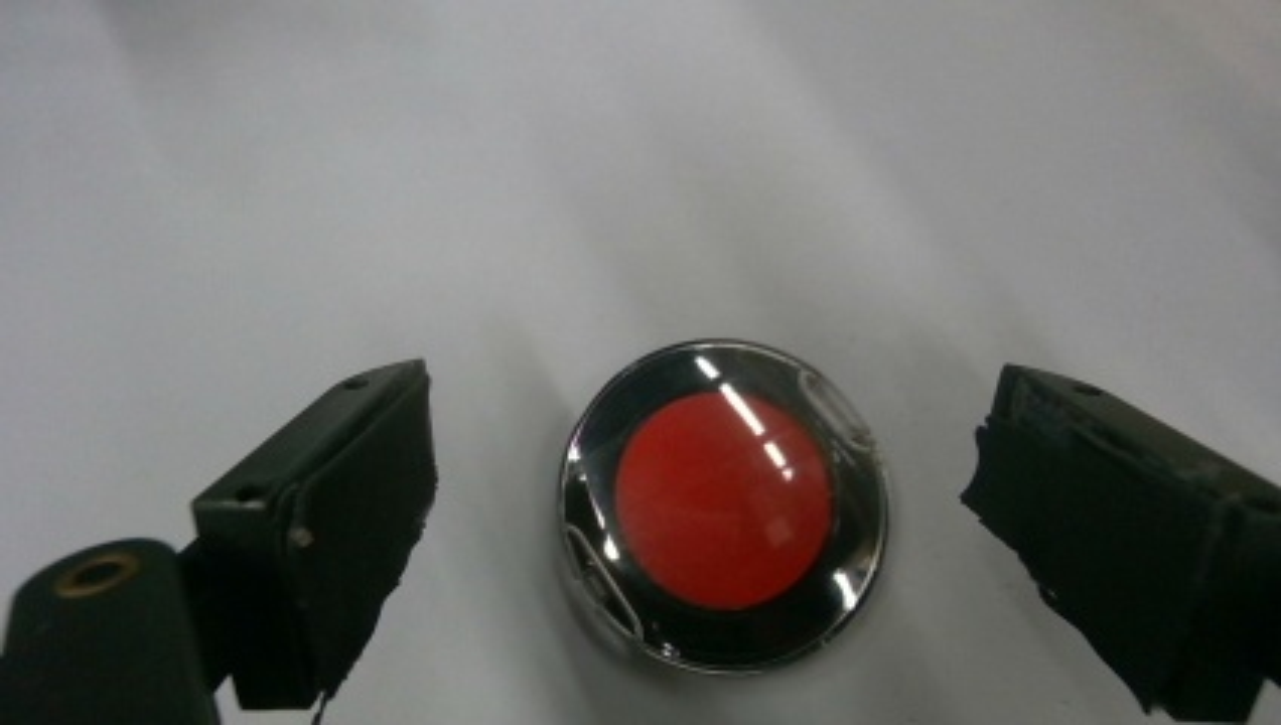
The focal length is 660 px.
Width across the red disc, please.
approx. 39 mm
Compute the depth of the red disc in camera coordinates.
approx. 122 mm
